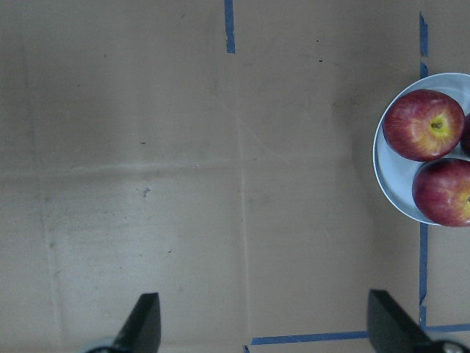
**How much left-right adjustment before the fingers are lined up with the apple at x=423, y=123? (Unit: mm) A rough figure will do.**
right by 181 mm

**What is the separation between the fingertips and the plate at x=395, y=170? (Unit: mm) A rough figure will do.**
327 mm

**In the gripper frame, how far must I translate up or down so I'm aligned with the apple at x=423, y=123? (Unit: mm) A rough figure will do.**
up by 94 mm

**Along the approach axis only, how far from the fingertips to the apple at x=423, y=123? (Unit: mm) A rough figure will do.**
207 mm

